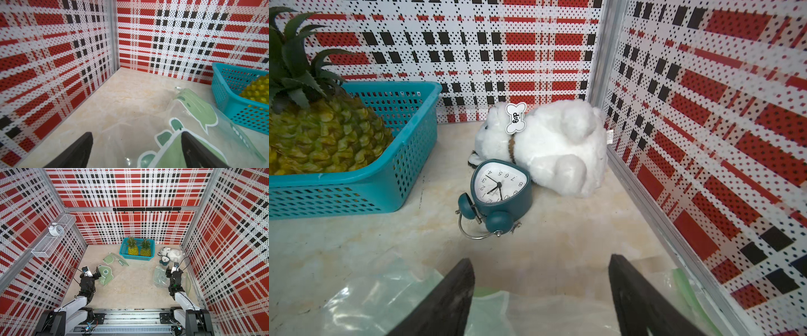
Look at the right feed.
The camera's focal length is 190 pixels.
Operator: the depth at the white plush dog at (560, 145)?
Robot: 272 millimeters.
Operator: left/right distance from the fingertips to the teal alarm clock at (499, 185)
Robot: Left 60 millimeters.
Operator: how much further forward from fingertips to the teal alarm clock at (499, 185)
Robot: 168 millimeters.
